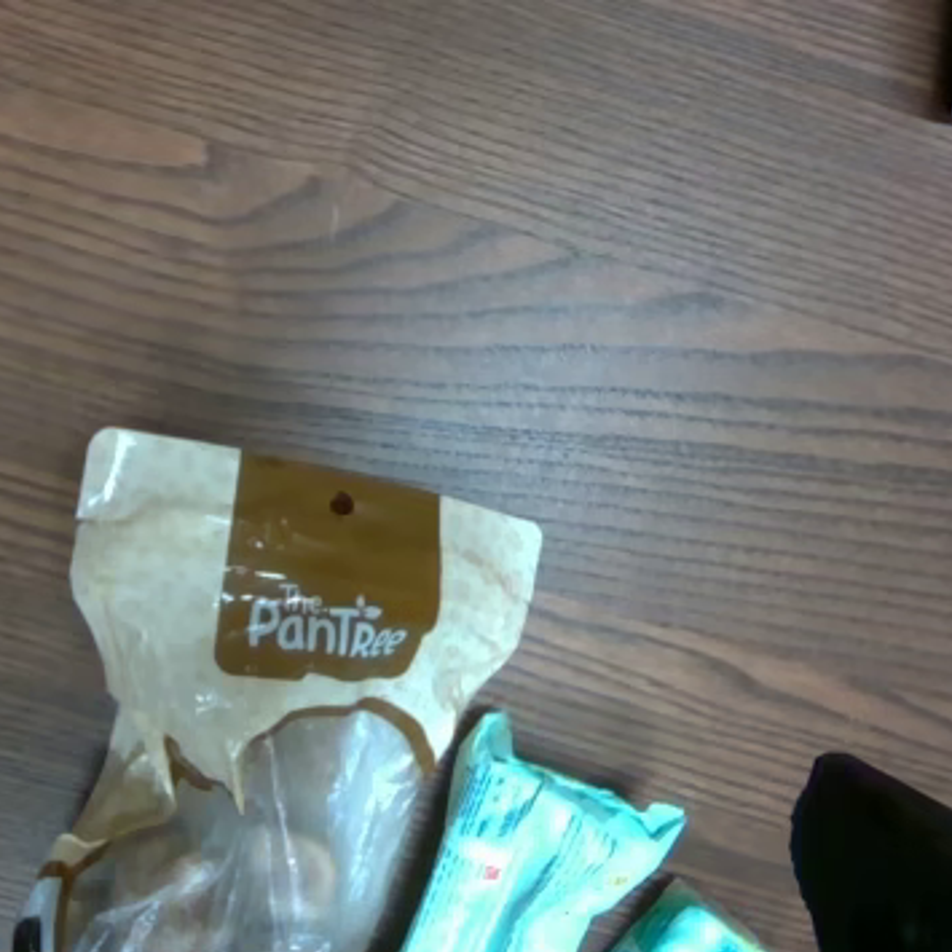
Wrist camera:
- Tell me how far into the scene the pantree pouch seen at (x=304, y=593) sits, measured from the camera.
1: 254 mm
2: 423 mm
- 1
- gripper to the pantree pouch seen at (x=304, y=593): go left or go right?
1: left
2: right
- 1
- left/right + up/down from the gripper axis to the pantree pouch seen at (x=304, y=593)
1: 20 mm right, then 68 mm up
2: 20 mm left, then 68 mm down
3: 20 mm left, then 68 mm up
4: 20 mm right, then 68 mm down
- 2
